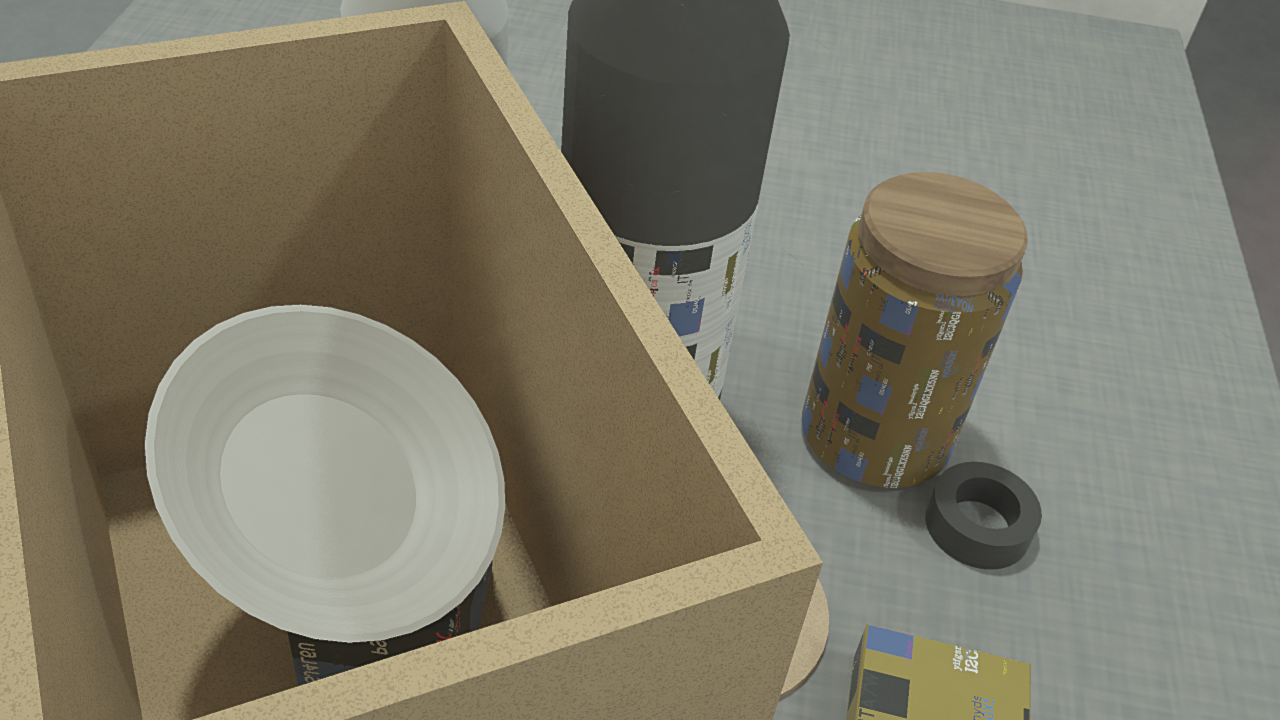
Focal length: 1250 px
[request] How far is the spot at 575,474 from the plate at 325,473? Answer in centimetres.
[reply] About 10 centimetres apart.
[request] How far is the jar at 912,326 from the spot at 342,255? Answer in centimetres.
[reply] About 26 centimetres apart.
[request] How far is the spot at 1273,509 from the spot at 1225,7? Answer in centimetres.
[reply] About 272 centimetres apart.
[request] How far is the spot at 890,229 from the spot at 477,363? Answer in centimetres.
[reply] About 20 centimetres apart.
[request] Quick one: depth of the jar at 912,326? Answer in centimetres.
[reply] Roughly 55 centimetres.
